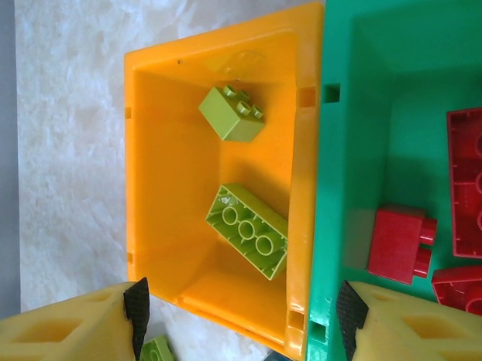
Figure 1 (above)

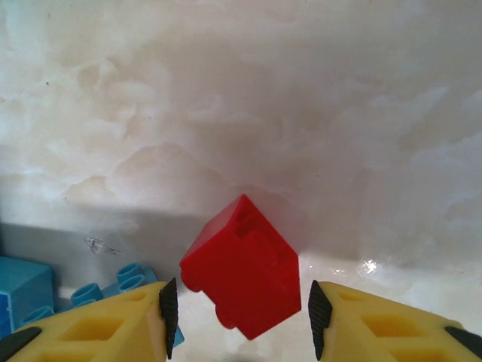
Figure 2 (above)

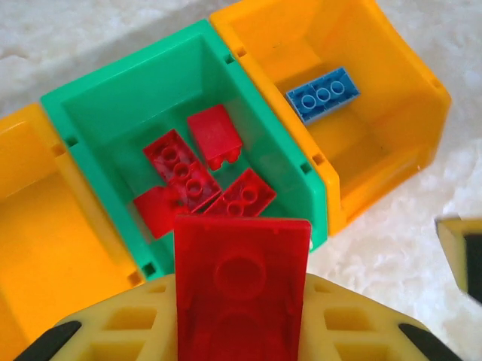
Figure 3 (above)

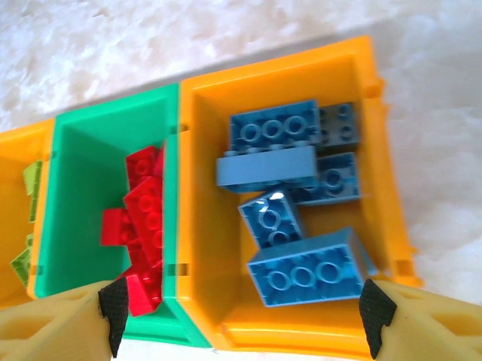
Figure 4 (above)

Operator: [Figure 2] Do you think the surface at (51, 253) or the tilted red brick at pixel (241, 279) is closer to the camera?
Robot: The tilted red brick at pixel (241, 279).
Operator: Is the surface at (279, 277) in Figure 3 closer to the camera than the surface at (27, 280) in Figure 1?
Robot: Yep.
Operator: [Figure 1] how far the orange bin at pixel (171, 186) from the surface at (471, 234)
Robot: About 16.4 cm.
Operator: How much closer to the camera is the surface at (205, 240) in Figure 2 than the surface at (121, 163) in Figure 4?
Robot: 20.3 cm.
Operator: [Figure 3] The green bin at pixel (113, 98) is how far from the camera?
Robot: About 20.5 cm.
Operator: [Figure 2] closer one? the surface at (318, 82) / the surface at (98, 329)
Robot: The surface at (98, 329).
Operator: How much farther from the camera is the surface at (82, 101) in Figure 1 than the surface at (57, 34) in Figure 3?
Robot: 9.2 cm.
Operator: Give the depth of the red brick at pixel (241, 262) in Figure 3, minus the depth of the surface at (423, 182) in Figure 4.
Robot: -14.3 cm.
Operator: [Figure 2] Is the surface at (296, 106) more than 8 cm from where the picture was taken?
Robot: Yep.
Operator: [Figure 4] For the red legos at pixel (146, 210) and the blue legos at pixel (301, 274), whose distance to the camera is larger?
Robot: The red legos.
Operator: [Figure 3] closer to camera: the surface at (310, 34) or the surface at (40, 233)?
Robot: The surface at (40, 233).
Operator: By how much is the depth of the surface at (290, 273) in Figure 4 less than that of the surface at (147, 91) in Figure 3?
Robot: 4.6 cm.
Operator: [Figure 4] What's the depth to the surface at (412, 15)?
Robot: About 22.9 cm.
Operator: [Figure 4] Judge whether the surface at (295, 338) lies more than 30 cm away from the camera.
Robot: Nope.
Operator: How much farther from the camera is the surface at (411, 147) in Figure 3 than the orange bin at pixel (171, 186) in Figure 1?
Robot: 4.9 cm.
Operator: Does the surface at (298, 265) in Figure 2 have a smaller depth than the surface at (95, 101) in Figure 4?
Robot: Yep.
